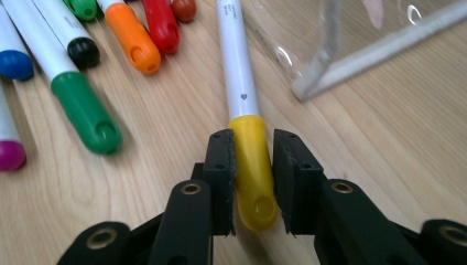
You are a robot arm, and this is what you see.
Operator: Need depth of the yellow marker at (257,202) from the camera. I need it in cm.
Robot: 8.1 cm.
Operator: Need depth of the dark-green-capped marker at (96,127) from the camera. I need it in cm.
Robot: 10.4 cm.
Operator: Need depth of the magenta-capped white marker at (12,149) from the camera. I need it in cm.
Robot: 10.5 cm.
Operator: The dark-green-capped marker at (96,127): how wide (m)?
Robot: It measures about 0.015 m.
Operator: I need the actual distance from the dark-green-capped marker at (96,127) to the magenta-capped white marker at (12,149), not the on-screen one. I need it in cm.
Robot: Approximately 3.9 cm.
